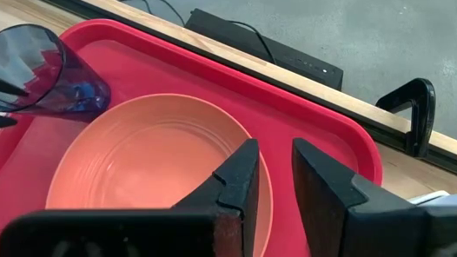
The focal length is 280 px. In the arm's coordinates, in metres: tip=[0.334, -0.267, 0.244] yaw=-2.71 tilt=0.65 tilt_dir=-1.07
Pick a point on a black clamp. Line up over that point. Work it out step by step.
Black clamp: pixel (416, 114)
Going straight down, the gripper lands at: (271, 173)
Gap right in the picture: about 0.175 m
Gap up in the picture: about 0.067 m
Picture right, in the arm's axes = (cos(yaw), sin(yaw)) = (cos(-2.71), sin(-2.71)) = (-0.908, -0.418)
Picture up, in the arm's axes = (-sin(yaw), cos(yaw)) = (0.418, -0.908)
Move = gap right * picture right + gap up * picture up = 0.175 * (-0.908, -0.418) + 0.067 * (0.418, -0.908) = (-0.131, -0.134) m
New position = tip + move = (0.334, -0.267) + (-0.131, -0.134) = (0.203, -0.401) m
Distance to move = sqrt((-0.131)^2 + (-0.134)^2) = 0.187 m
Lined up before the move (within 0.02 m)? 0.187 >= 0.02, so no
